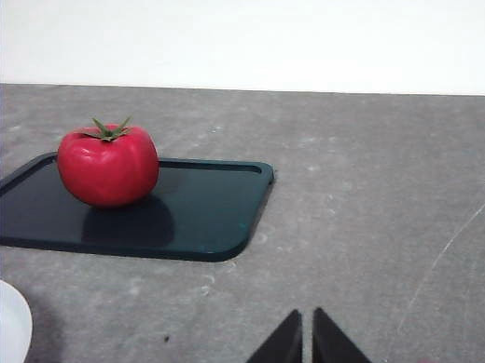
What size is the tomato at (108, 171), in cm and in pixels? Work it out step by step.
Real size ≈ 7.5 cm
Edge pixels: (106, 124), (110, 207)
Size in pixels = √((110 - 106)² + (207 - 124)²) = 83 px
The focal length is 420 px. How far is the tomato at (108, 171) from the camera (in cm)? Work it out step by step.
Distance from the camera = focal length · real size / size in pixels = 420 · 7.5 / 83 = 38.0 cm
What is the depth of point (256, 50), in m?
0.670
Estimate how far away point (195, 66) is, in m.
0.694
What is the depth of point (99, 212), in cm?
38.1
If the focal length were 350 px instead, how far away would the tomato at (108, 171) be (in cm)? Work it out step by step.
Distance from the camera = focal length · real size / size in pixels = 350 · 7.5 / 83 = 31.6 cm
